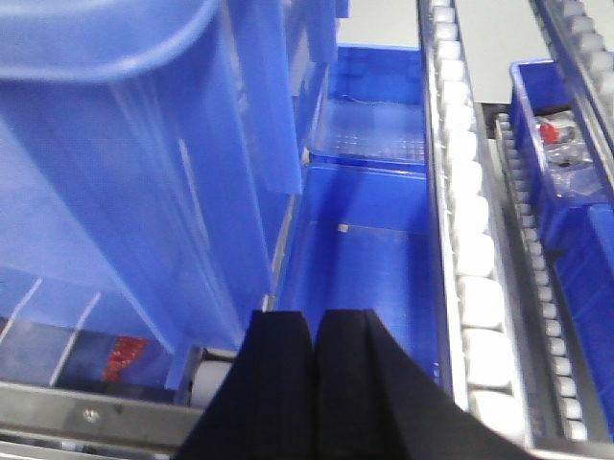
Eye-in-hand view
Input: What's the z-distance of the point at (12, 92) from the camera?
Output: 13.0 cm
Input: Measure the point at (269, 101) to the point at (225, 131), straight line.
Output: 5.3 cm
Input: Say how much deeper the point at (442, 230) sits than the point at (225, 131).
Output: 13.5 cm
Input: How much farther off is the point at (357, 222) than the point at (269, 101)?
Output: 71.1 cm
